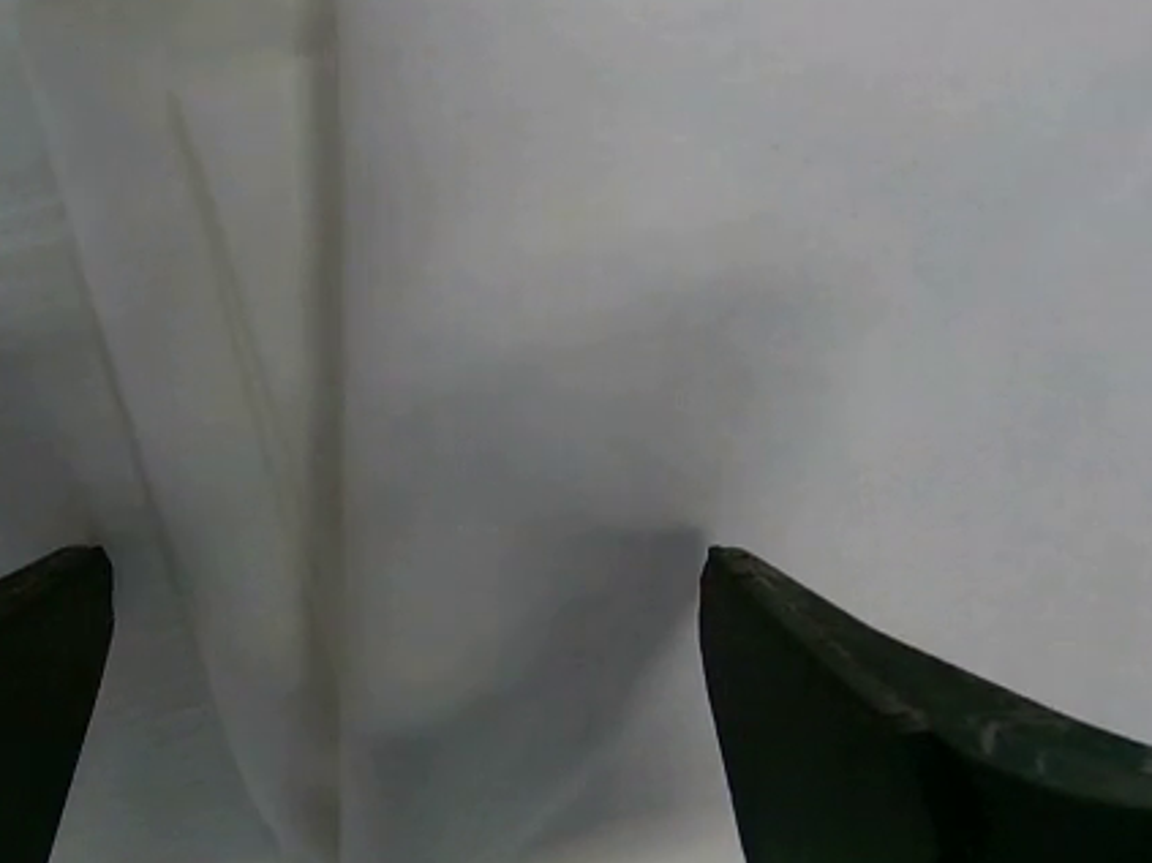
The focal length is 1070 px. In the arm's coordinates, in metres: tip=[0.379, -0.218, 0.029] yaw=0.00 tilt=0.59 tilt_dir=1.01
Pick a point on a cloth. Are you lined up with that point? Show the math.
Cloth: at (592, 181)
Spot straight below the gripper: (364, 519)
Gap right in the picture ≈ 0.035 m
Gap up in the picture ≈ 0.050 m
Picture right, in the arm's axes = (cos(yaw), sin(yaw)) = (cos(0.00), sin(0.00)) = (1.000, 0.000)
Picture up, in the arm's axes = (-sin(yaw), cos(yaw)) = (0.000, 1.000)
Move = gap right * picture right + gap up * picture up = 0.035 * (1.000, 0.000) + 0.050 * (0.000, 1.000) = (0.035, 0.050) m
Goal = tip + move = (0.379, -0.218) + (0.035, 0.050) = (0.414, -0.168) m
Distance to move = sqrt(0.035^2 + 0.050^2) = 0.061 m
Lined up (within 0.02 m)? 0.061 >= 0.02, so no
